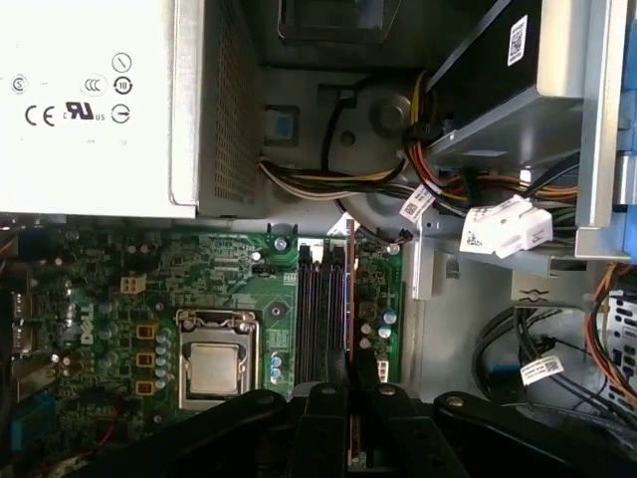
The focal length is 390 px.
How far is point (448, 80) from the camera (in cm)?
18.3
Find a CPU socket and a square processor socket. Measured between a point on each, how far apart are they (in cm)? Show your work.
CPU socket: at (217, 339), depth ≈ 25.0 cm
Square processor socket: at (213, 362), depth ≈ 25.1 cm
Gap in the image plane ≈ 1.6 cm
Depth gap = 25.1 - 25.0 = 0.1 cm
Total distance = sqrt(gap in the image plane^2 + depth gap^2) = sqrt(1.6^2 + 0.1^2) = 1.6 cm
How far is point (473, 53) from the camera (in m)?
0.15
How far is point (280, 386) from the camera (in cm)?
25.8
